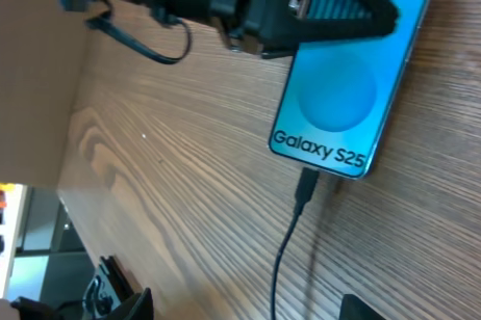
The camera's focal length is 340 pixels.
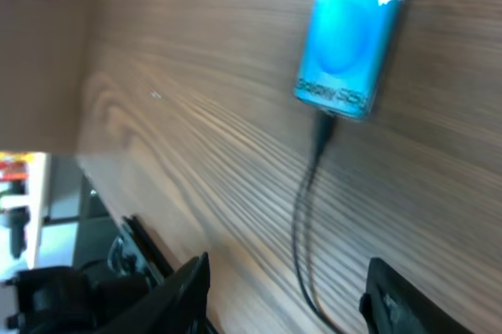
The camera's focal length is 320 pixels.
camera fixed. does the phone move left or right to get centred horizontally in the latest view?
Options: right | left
left
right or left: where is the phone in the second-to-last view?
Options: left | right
right
